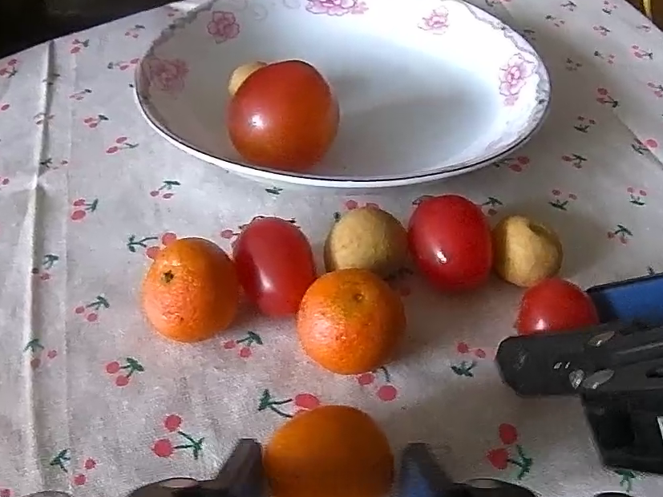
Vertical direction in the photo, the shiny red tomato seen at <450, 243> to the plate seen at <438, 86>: up.
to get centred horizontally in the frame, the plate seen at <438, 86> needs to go left.
